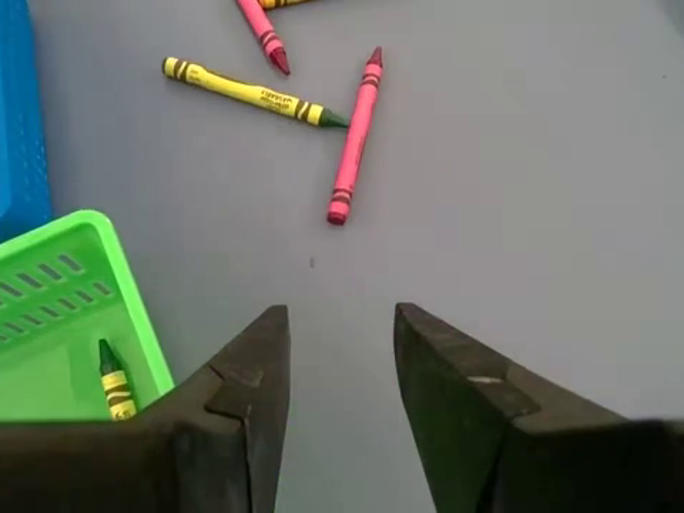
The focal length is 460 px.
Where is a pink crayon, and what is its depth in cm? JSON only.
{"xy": [362, 116], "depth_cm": 20.9}
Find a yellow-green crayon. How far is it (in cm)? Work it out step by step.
Position in the image: (181, 70)
Endpoints: (163, 63), (346, 125)
Size in pixels = √((346 - 163)² + (125 - 63)²) = 193 px
Actual size ≈ 9.0 cm
Distance = focal length × actual size / size in pixels = 460 × 9.0 / 193 = 21.5 cm
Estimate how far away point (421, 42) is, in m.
0.23
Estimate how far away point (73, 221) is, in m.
0.14
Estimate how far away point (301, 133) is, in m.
0.21
